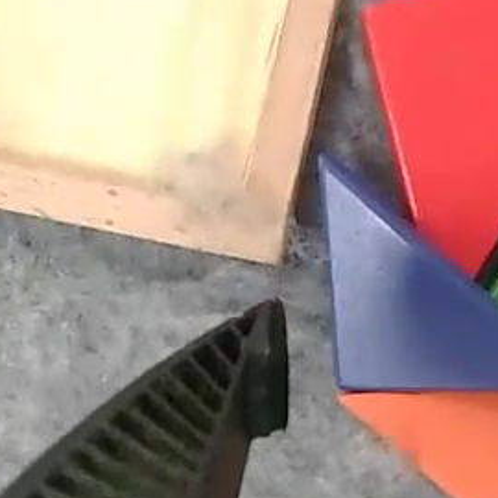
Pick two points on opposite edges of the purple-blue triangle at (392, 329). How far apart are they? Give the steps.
Real size ≈ 3.4 cm
Edge pixels: (341, 387), (452, 264)
Size in pixels = √((452 − 341)² + (387 − 264)²) = 166 px
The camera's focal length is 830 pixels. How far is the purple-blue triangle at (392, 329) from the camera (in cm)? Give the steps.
Distance from the camera = focal length × real size ÷ size in pixels = 830 × 3.4 ÷ 166 = 17.0 cm
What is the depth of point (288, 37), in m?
0.173
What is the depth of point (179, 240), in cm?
17.4
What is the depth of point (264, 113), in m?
0.174
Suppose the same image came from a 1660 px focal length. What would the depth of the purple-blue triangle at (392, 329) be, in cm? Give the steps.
Distance from the camera = focal length × real size ÷ size in pixels = 1660 × 3.4 ÷ 166 = 34.0 cm
